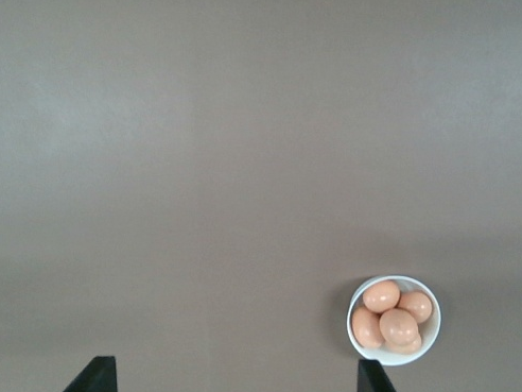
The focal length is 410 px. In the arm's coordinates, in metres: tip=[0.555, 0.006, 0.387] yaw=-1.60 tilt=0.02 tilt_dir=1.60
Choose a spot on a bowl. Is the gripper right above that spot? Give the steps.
Bowl: pixel (429, 328)
Spot straight below the gripper: (263, 229)
Error right in the image ≈ 0.209 m
Error up in the image ≈ -0.122 m
Image right, in the arm's axes = (cos(yaw), sin(yaw)) = (cos(-1.60), sin(-1.60)) = (-0.029, -1.000)
Image up, in the arm's axes = (-sin(yaw), cos(yaw)) = (1.000, -0.029)
Move = error right × image right + error up × image up = 0.209 × (-0.029, -1.000) + (-0.122) × (1.000, -0.029) = (-0.128, -0.205) m
New position = tip + move = (0.555, 0.006) + (-0.128, -0.205) = (0.427, -0.199) m
Length of the move = √((-0.128)² + (-0.205)²) = 0.242 m
Lined up (within 0.02 m)? 0.242 ≥ 0.02, so no
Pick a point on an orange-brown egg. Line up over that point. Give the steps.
Orange-brown egg: pixel (415, 302)
Spot straight below the gripper: (263, 229)
Error right in the image ≈ 0.191 m
Error up in the image ≈ -0.087 m
Image right, in the arm's axes = (cos(yaw), sin(yaw)) = (cos(-1.60), sin(-1.60)) = (-0.029, -1.000)
Image up, in the arm's axes = (-sin(yaw), cos(yaw)) = (1.000, -0.029)
Move = error right × image right + error up × image up = 0.191 × (-0.029, -1.000) + (-0.087) × (1.000, -0.029) = (-0.093, -0.188) m
New position = tip + move = (0.555, 0.006) + (-0.093, -0.188) = (0.462, -0.182) m
Length of the move = √((-0.093)² + (-0.188)²) = 0.210 m
Lined up already (within 0.02 m)? 0.210 ≥ 0.02, so no
